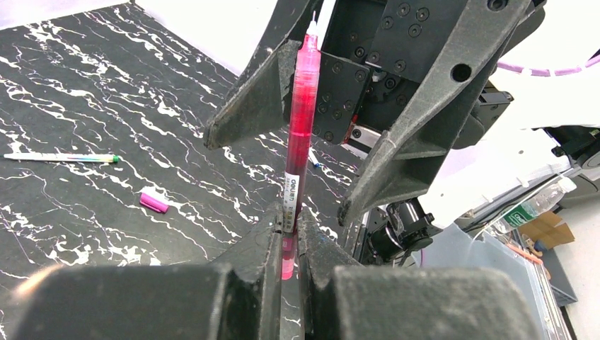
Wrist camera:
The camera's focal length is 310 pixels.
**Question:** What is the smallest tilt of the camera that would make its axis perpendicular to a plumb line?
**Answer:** Roughly 41 deg

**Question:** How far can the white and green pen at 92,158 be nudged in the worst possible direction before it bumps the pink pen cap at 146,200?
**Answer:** Roughly 70 millimetres

